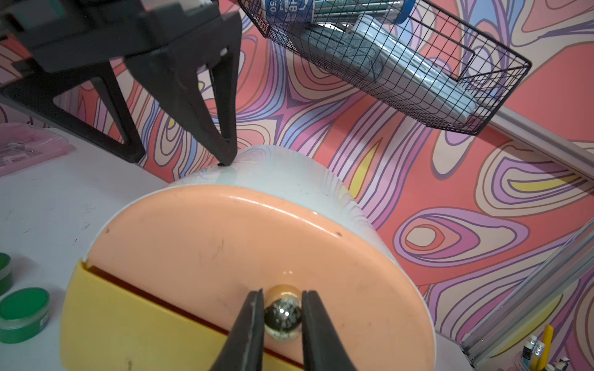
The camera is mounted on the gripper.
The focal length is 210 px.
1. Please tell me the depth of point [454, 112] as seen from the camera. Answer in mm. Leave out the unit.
292
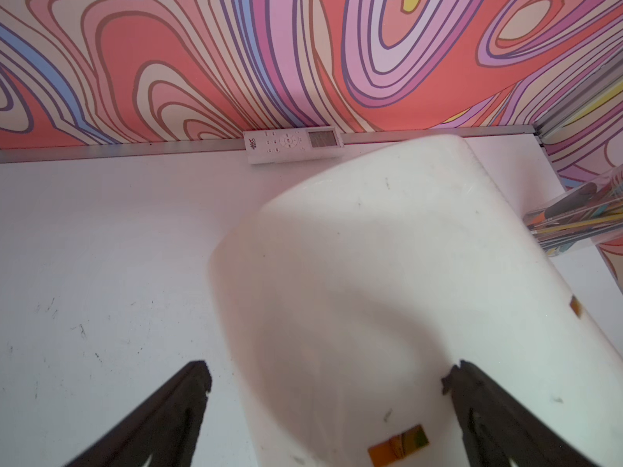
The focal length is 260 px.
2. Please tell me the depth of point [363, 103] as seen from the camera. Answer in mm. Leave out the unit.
419
